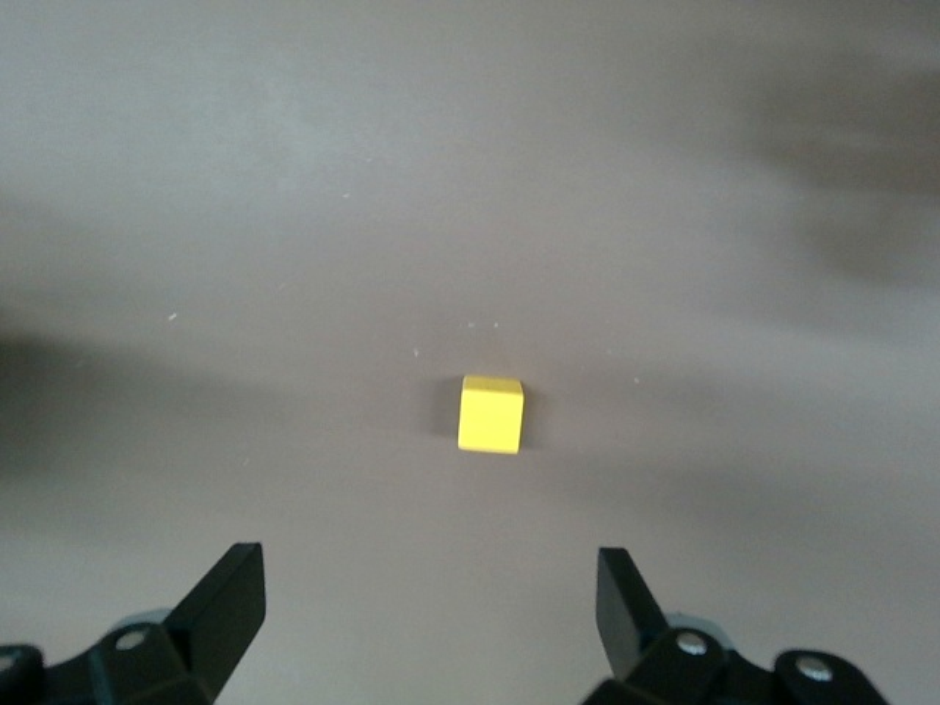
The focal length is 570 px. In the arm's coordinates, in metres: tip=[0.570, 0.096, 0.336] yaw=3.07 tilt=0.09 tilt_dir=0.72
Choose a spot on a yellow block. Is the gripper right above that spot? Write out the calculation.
Yellow block: at (491, 400)
Going straight down, the gripper lands at: (482, 352)
Offset right in the image ≈ 0.008 m
Offset up in the image ≈ -0.032 m
Image right, in the arm's axes = (cos(yaw), sin(yaw)) = (cos(3.07), sin(3.07)) = (-0.997, 0.072)
Image up, in the arm's axes = (-sin(yaw), cos(yaw)) = (-0.072, -0.997)
Move = offset right · image right + offset up · image up = 0.008 · (-0.997, 0.072) + (-0.032) · (-0.072, -0.997) = (-0.006, 0.032) m
Goal = tip + move = (0.570, 0.096) + (-0.006, 0.032) = (0.564, 0.128) m
Length of the move = √((-0.006)² + 0.032²) = 0.033 m
Lined up (within 0.02 m)? 0.033 ≥ 0.02, so no
